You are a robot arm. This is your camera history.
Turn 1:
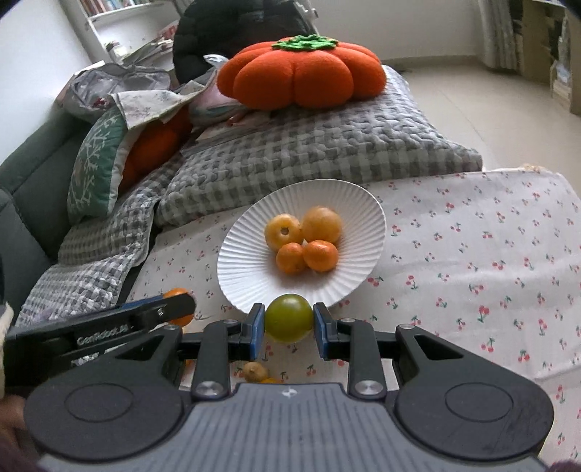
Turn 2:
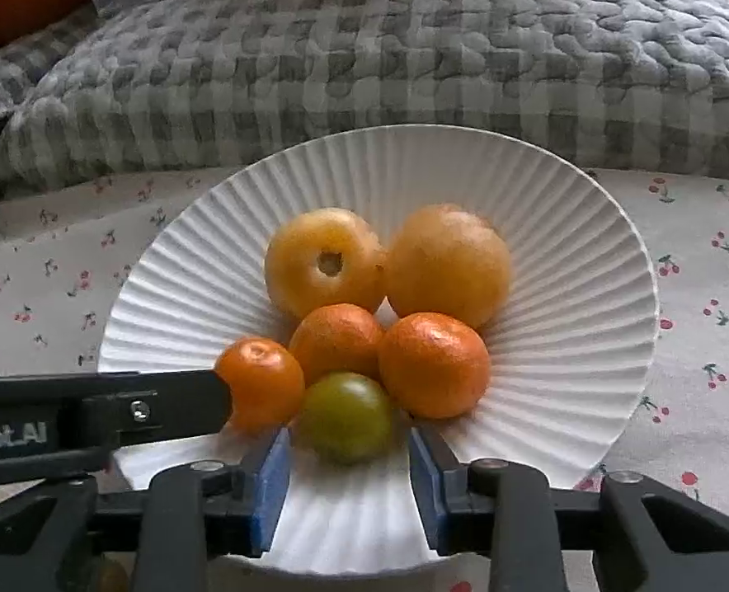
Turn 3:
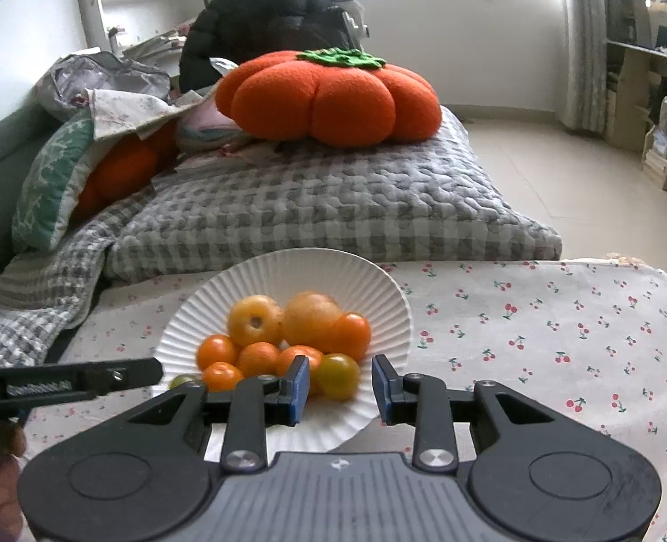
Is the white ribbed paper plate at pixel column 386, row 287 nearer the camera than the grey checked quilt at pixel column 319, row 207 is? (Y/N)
Y
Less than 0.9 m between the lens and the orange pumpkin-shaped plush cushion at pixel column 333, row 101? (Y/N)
Y
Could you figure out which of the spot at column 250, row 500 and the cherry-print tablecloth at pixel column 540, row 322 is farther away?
the cherry-print tablecloth at pixel column 540, row 322
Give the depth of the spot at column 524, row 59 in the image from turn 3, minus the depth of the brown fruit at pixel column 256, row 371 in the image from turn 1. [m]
1.292 m
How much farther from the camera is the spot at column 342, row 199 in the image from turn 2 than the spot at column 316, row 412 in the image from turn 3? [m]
0.081 m
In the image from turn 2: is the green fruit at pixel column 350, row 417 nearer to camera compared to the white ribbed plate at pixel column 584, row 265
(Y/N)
Y
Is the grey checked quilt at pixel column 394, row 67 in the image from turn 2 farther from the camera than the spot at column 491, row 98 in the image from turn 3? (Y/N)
N
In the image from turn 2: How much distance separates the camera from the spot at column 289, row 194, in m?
approximately 0.291 m
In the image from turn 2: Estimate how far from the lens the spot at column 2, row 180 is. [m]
approximately 0.420 m
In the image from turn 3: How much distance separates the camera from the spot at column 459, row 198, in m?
approximately 0.331 m
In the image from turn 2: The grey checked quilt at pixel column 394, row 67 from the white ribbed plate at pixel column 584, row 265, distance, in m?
approximately 0.168 m
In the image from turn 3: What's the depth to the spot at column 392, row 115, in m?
approximately 0.397 m
